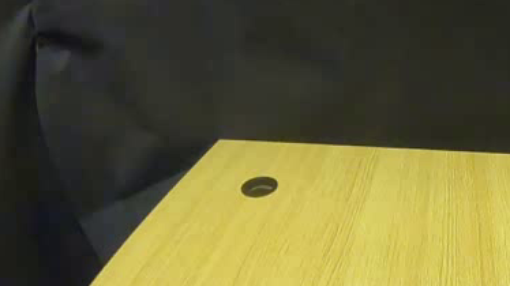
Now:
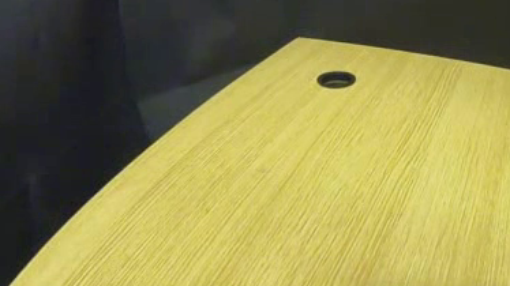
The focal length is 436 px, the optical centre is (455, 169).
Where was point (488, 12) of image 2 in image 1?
[392, 98]
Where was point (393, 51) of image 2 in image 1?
[310, 145]
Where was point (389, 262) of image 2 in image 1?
out of view
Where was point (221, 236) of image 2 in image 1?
out of view
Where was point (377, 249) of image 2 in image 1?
out of view
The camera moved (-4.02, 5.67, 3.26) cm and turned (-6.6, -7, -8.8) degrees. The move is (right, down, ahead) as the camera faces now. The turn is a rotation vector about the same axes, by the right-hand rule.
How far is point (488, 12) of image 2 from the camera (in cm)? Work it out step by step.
Same point in image 1: (392, 98)
Lens distortion: too large to triangulate
Estimated depth ≈ 59.2 cm
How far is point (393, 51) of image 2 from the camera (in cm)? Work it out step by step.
Same point in image 1: (310, 145)
Lens distortion: too large to triangulate
Estimated depth ≈ 64.9 cm
